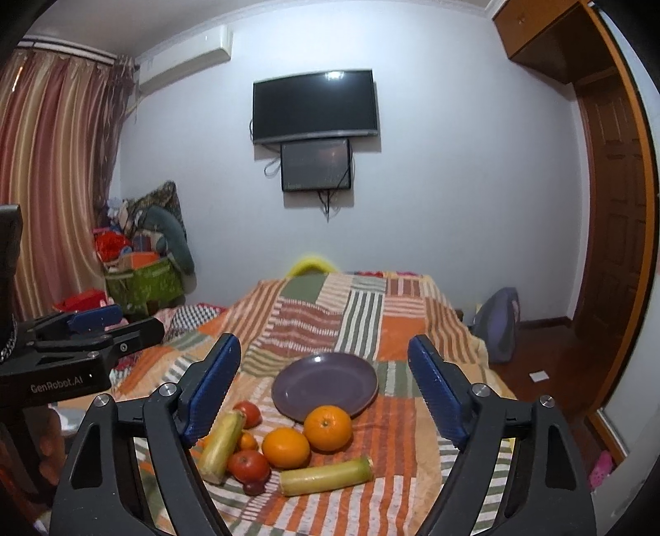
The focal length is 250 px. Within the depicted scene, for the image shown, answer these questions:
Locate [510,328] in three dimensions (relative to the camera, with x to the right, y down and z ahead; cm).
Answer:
(109.1, 32.0, 115.8)

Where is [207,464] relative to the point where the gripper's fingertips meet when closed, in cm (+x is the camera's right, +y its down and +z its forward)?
(-13.9, 19.3, 8.9)

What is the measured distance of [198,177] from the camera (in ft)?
4.866

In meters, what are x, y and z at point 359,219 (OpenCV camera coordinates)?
(0.213, -0.307, 1.435)

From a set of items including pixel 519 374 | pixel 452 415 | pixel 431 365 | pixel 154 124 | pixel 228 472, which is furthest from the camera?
pixel 154 124

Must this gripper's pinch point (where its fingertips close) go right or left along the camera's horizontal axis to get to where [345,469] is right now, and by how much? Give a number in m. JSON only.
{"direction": "right", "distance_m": 0.025}

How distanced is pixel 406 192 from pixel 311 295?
3.135ft

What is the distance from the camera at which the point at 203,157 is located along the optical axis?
1.443 meters

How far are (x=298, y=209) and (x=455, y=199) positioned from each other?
0.934m

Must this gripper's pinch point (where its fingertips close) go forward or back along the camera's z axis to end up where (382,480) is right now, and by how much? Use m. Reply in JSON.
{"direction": "forward", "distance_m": 0.098}

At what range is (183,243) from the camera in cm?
153.4

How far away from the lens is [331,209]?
1439 millimetres

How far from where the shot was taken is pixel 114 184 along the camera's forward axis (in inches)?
59.75

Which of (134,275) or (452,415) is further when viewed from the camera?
(134,275)

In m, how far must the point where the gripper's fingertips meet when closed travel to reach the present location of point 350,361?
0.387

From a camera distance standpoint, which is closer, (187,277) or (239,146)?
(239,146)

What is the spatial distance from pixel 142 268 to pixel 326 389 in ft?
4.612

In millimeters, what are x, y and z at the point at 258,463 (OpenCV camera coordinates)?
(-77, 230, 239)

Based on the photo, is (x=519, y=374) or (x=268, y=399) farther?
(x=519, y=374)

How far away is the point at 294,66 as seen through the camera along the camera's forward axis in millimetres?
1210

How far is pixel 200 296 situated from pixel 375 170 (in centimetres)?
146.7

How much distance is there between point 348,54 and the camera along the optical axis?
1.143 m

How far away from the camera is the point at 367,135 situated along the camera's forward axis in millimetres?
1289

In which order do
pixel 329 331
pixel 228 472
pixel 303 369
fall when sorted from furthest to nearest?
1. pixel 329 331
2. pixel 303 369
3. pixel 228 472

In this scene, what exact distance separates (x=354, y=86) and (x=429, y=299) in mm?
1226

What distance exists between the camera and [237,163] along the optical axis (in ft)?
4.696

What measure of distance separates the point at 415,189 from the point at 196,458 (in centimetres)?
149.2
